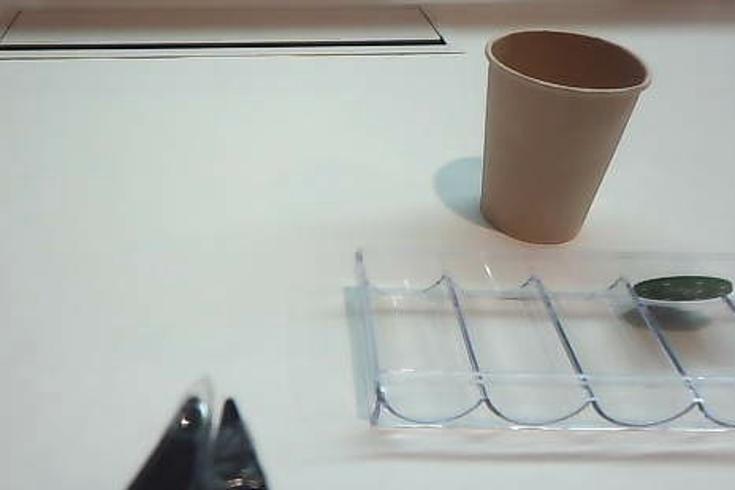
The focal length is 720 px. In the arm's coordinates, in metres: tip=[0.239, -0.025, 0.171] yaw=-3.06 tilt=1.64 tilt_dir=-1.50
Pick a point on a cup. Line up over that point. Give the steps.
Cup: at (561, 89)
Where the gripper would land: below the picture
Error right in the picture ≈ 0.135 m
Error up in the picture ≈ 0.234 m
Picture right, in the arm's axes = (cos(yaw), sin(yaw)) = (cos(-3.06), sin(-3.06)) = (-0.997, -0.082)
Picture up, in the arm's axes = (-sin(yaw), cos(yaw)) = (0.082, -0.997)
Move = error right × picture right + error up × picture up = 0.135 × (-0.997, -0.082) + 0.234 × (0.082, -0.997) = (-0.115, -0.244) m
Goal = tip + move = (0.239, -0.025) + (-0.115, -0.244) = (0.124, -0.269) m
Length of the move = √((-0.115)² + (-0.244)²) = 0.270 m
Already lined up (within 0.02 m)? 0.270 ≥ 0.02, so no
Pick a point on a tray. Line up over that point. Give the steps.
Tray: at (526, 352)
Where the gripper would land: below the picture
Error right in the picture ≈ 0.110 m
Error up in the picture ≈ 0.169 m
Picture right, in the arm's axes = (cos(yaw), sin(yaw)) = (cos(-3.06), sin(-3.06)) = (-0.997, -0.082)
Picture up, in the arm's axes = (-sin(yaw), cos(yaw)) = (0.082, -0.997)
Move = error right × picture right + error up × picture up = 0.110 × (-0.997, -0.082) + 0.169 × (0.082, -0.997) = (-0.096, -0.178) m
Goal = tip + move = (0.239, -0.025) + (-0.096, -0.178) = (0.143, -0.203) m
Length of the move = √((-0.096)² + (-0.178)²) = 0.202 m
Already lined up (within 0.02 m)? 0.202 ≥ 0.02, so no
